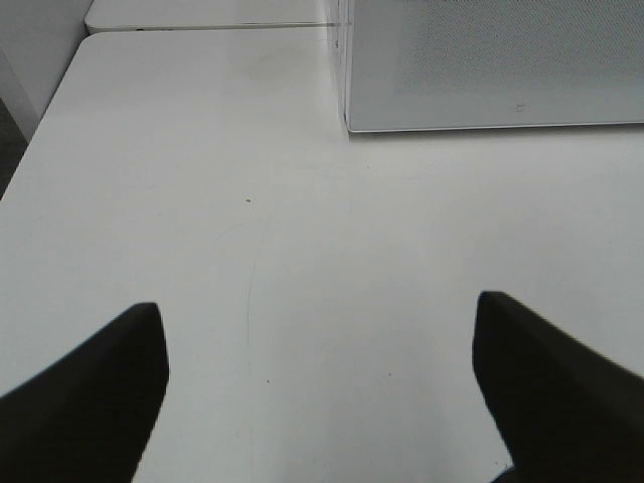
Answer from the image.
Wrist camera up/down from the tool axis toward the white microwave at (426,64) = up
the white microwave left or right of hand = right
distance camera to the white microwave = 46.8 centimetres
